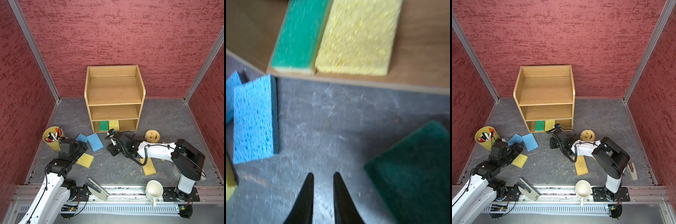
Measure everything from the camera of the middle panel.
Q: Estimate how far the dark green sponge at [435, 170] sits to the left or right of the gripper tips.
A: For the fingers to line up with the dark green sponge at [435, 170], the hand should shift 85 millimeters right.
